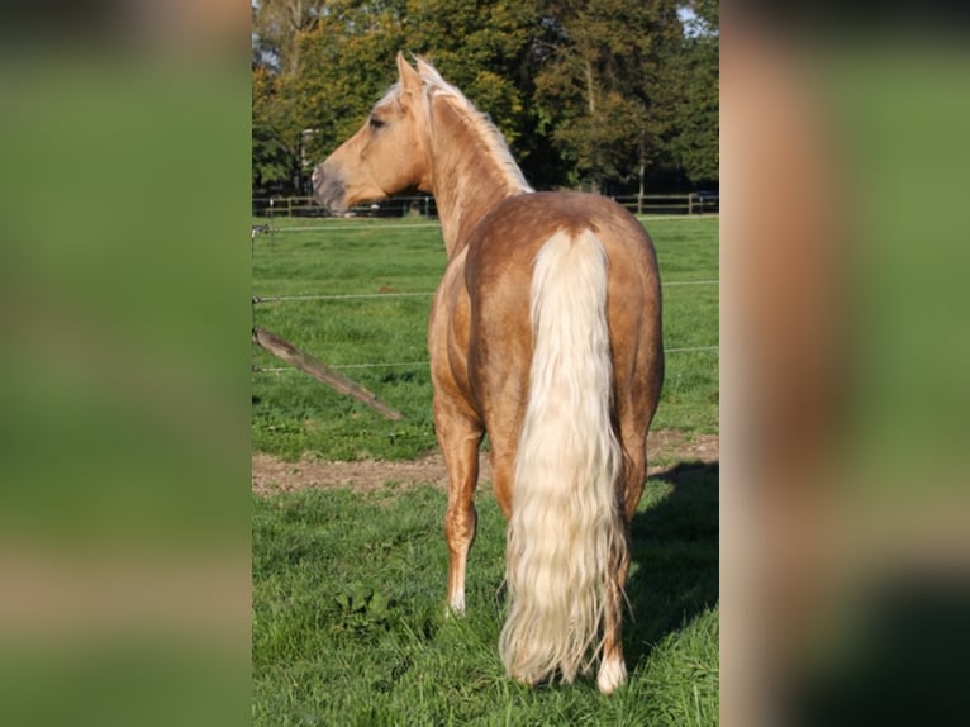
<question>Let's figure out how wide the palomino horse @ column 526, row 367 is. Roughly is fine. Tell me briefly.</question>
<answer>The estimated width of the palomino horse @ column 526, row 367 is 2 feet.</answer>
